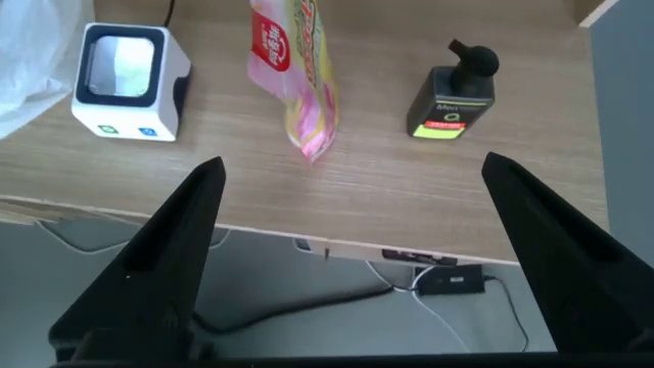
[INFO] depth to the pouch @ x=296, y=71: 237 mm
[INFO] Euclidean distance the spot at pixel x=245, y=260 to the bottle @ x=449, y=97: 917 mm
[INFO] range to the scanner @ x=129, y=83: 350 mm
